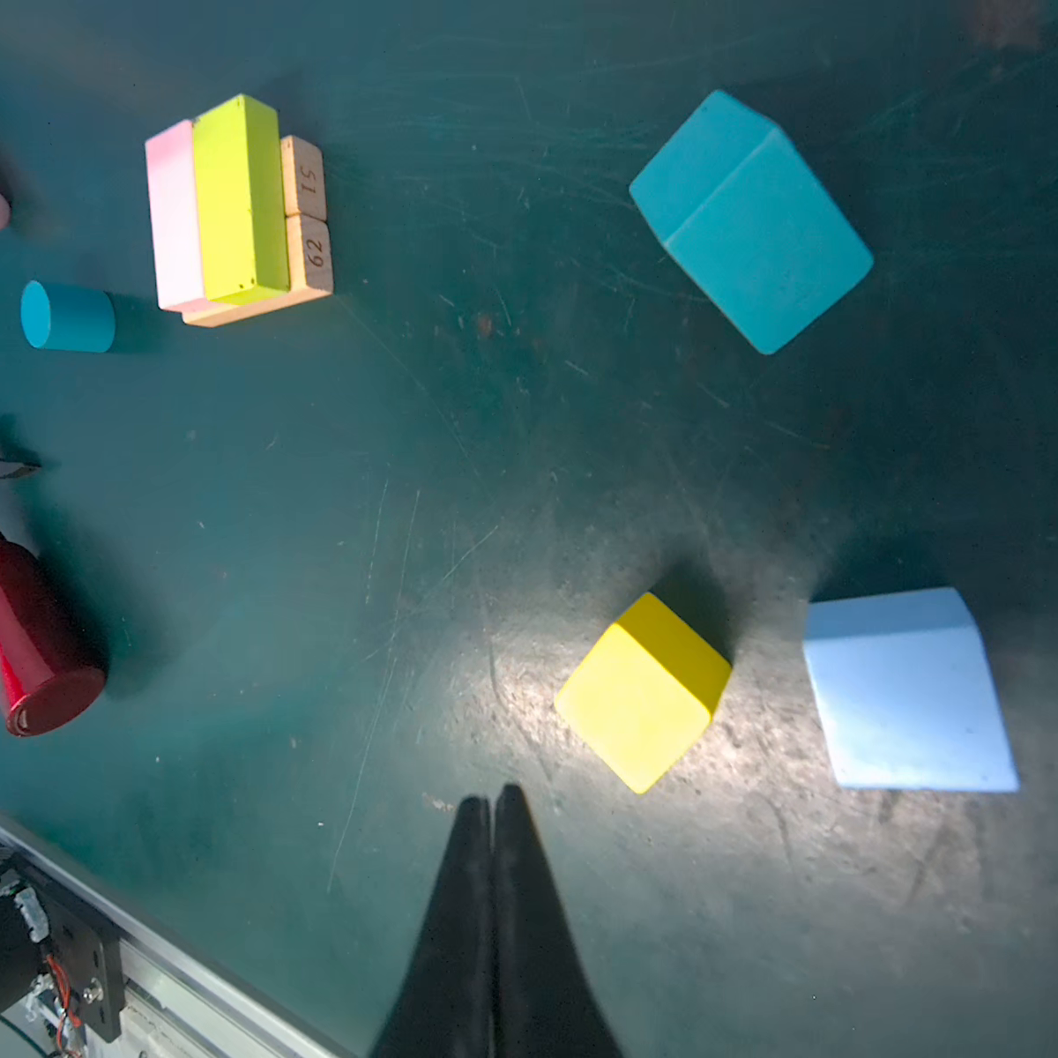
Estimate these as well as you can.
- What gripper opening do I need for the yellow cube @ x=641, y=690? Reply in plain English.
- Somewhere near 4.0 centimetres.
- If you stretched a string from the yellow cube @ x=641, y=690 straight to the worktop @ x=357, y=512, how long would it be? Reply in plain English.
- I'd say 12.7 centimetres.
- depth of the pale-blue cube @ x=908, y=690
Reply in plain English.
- It's about 11.6 centimetres away.
